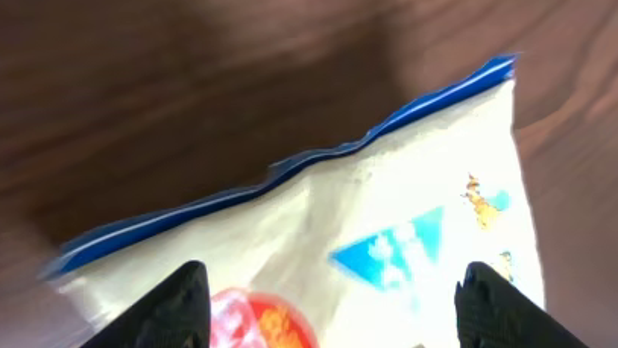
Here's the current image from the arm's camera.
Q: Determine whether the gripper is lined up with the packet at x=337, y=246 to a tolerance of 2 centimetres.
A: Yes
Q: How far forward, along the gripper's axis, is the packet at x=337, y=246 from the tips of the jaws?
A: About 2.3 centimetres
